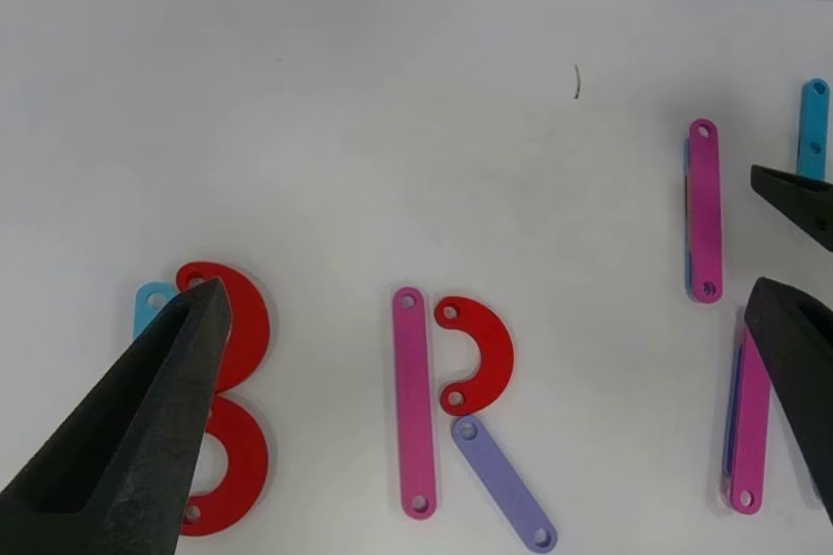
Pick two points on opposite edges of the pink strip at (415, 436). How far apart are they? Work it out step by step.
True size ≈ 13.0 cm
Edges: (408, 287), (420, 518)
Apparent size = √((420 − 408)² + (518 − 287)²) = 231 px
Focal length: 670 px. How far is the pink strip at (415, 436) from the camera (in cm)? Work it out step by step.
Distance = focal length × true size ÷ apparent size = 670 × 13.0 ÷ 231 = 37.7 cm
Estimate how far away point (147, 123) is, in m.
0.384
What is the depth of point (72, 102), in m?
0.379
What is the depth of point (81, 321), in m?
0.350
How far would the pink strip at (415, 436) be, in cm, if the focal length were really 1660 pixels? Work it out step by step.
Distance = focal length × true size ÷ apparent size = 1660 × 13.0 ÷ 231 = 93.4 cm
